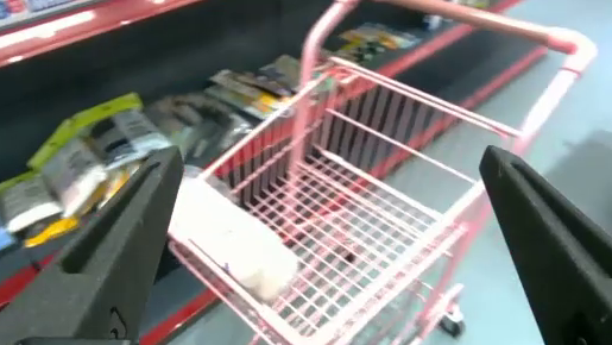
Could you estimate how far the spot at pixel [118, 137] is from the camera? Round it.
0.86 metres.
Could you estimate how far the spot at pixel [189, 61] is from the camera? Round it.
1.08 metres.
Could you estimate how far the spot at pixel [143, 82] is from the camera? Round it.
1.02 metres.
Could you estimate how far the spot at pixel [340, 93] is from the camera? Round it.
1.15 metres.
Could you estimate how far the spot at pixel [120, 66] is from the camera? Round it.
0.96 metres.
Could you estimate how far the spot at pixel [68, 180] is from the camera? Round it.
0.83 metres.
